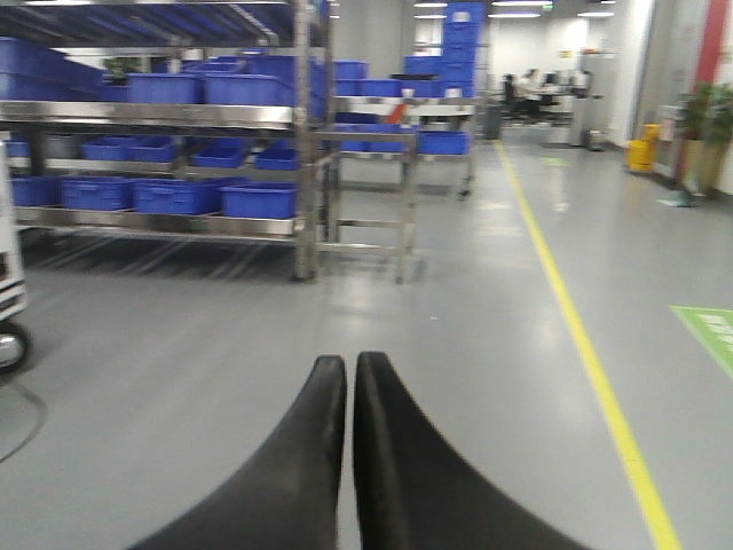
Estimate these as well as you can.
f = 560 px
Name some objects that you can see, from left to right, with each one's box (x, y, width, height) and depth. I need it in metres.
- blue plastic bin: [62, 176, 73, 35]; 3.086 m
- blue plastic bin: [128, 73, 75, 31]; 2.821 m
- blue plastic bin: [134, 179, 87, 36]; 2.986 m
- blue plastic bin: [206, 73, 86, 34]; 2.773 m
- blue plastic bin: [221, 182, 76, 37]; 2.890 m

